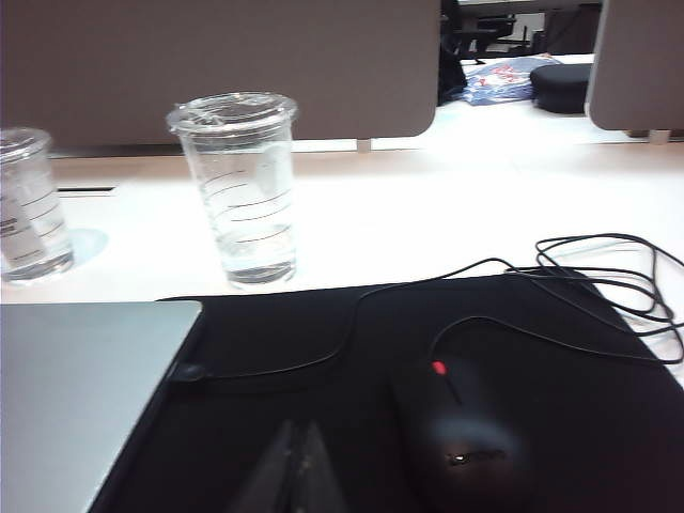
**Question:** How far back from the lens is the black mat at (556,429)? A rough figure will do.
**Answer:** That's 11 in.

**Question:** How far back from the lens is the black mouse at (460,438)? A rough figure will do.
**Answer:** That's 9 in.

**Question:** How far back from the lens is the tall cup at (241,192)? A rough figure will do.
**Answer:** That's 14 in.

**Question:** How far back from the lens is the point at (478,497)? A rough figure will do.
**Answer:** That's 8 in.

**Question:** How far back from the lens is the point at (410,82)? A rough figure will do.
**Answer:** That's 26 in.

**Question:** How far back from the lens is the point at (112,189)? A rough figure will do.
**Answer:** That's 25 in.

